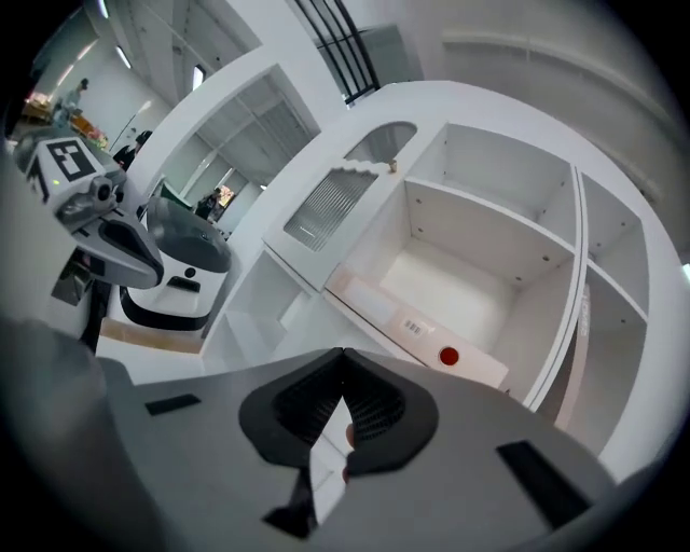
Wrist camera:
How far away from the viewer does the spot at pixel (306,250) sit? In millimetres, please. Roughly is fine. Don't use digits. three hundred fifty-six millimetres
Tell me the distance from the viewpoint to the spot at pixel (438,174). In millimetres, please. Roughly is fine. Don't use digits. four hundred fifty-four millimetres
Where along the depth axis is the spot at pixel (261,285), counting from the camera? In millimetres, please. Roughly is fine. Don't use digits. five hundred ten millimetres
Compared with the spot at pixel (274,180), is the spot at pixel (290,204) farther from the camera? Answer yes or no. no
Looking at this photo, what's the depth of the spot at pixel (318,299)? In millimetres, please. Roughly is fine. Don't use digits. three hundred twenty-one millimetres
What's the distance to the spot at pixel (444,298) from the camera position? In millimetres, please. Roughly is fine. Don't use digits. four hundred eighteen millimetres
